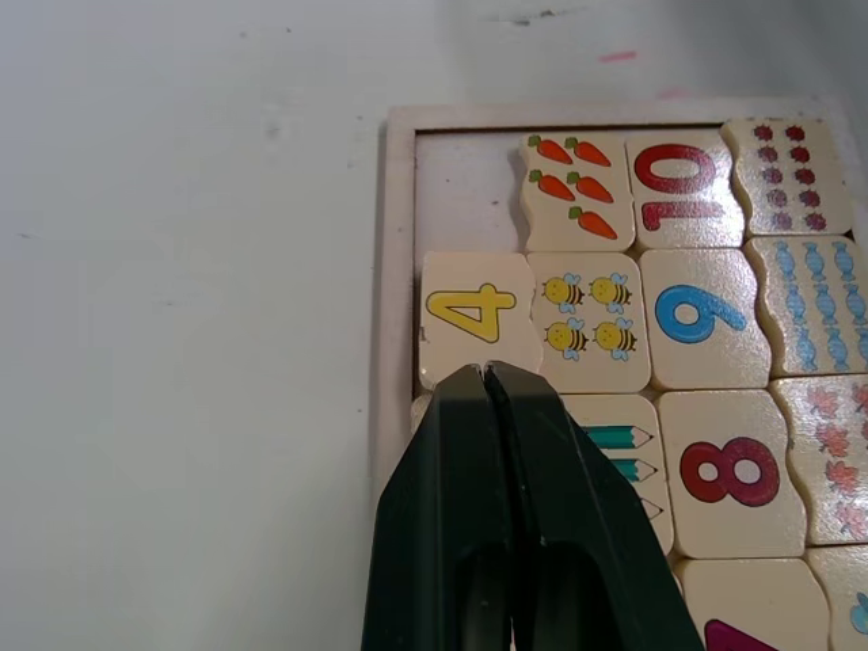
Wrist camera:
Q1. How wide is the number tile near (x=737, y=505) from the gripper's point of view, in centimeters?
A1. 2.6 cm

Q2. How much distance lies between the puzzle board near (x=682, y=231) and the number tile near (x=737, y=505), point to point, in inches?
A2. The distance is about 2.6 in.

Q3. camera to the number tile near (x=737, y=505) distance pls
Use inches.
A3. Roughly 4.4 in.

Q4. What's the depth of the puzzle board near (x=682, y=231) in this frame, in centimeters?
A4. I'd estimate 13.5 cm.

